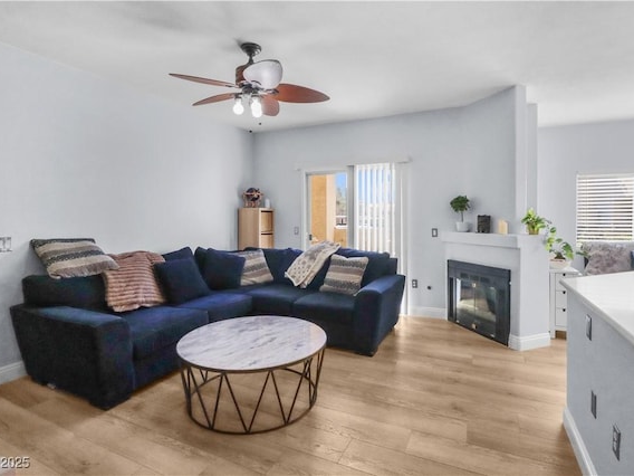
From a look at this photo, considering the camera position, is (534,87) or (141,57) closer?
(141,57)

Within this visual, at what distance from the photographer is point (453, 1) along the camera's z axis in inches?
84.3

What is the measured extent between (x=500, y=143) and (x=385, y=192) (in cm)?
152

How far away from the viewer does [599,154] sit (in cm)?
477

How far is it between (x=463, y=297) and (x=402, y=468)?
2780 millimetres

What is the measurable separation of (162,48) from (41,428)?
2799 millimetres

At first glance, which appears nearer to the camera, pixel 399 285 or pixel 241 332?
pixel 241 332

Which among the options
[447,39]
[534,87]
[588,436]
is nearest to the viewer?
[588,436]

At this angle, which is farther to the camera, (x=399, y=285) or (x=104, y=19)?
(x=399, y=285)

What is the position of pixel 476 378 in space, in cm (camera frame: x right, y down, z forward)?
(129, 114, 280)

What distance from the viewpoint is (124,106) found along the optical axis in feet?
11.9

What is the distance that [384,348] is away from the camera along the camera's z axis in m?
3.48

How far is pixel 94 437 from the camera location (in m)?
2.08

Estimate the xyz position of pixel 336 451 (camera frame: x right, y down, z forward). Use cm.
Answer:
(11, 118, 192)

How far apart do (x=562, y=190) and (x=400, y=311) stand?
9.91 feet

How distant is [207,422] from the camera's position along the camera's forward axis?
219 cm

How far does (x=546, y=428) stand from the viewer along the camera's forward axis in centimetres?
210

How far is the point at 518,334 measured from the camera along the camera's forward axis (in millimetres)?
3448

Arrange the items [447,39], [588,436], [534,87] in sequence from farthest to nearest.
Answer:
[534,87] > [447,39] > [588,436]

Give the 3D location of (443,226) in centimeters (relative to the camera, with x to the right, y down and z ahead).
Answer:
(164, -15, 446)

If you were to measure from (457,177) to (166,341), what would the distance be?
3707 mm

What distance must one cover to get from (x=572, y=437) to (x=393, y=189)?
3317 millimetres

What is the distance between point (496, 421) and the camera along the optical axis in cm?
218
